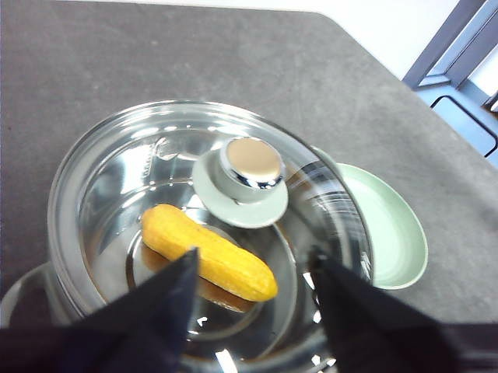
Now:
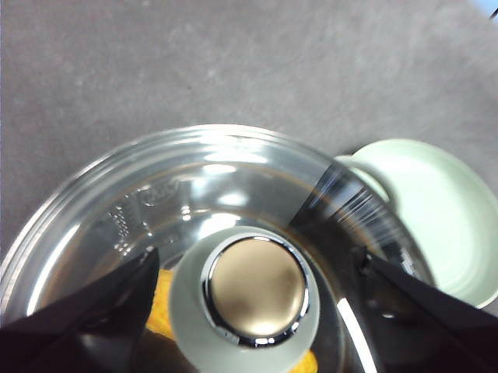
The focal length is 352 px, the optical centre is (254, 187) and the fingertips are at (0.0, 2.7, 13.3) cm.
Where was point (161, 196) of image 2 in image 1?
[172, 154]
